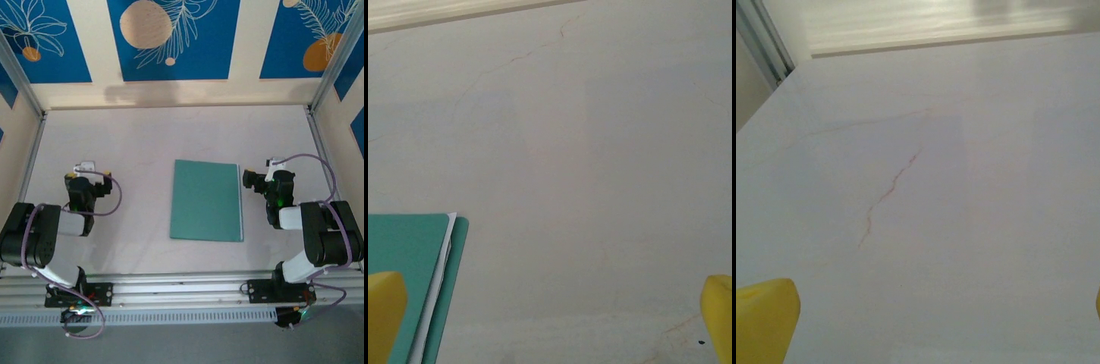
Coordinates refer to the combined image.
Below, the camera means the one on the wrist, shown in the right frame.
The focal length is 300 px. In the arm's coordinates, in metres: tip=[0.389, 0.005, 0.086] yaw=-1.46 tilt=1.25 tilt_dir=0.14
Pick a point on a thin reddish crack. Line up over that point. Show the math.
Thin reddish crack: pixel (888, 193)
Where the gripper would land: (963, 361)
Offset right in the image ≈ -0.051 m
Offset up in the image ≈ 0.115 m
Image right, in the arm's axes = (cos(yaw), sin(yaw)) = (cos(-1.46), sin(-1.46)) = (0.111, -0.994)
Image up, in the arm's axes = (-sin(yaw), cos(yaw)) = (0.994, 0.111)
Move = offset right × image right + offset up × image up = -0.051 × (0.111, -0.994) + 0.115 × (0.994, 0.111) = (0.109, 0.063) m
New position = tip + move = (0.389, 0.005) + (0.109, 0.063) = (0.498, 0.068) m
Distance to move = √(0.109² + 0.063²) = 0.126 m
Already lined up (within 0.02 m)? 0.126 ≥ 0.02, so no
